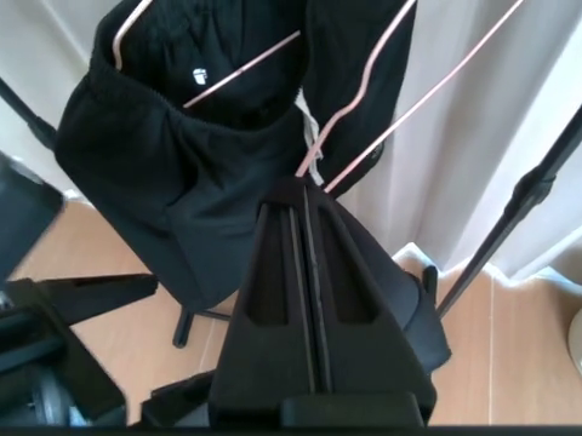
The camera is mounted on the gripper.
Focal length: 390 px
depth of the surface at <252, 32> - 40.8 cm
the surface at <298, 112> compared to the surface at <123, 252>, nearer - the surface at <298, 112>
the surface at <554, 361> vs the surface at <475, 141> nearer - the surface at <475, 141>
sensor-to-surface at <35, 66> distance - 81.7 cm
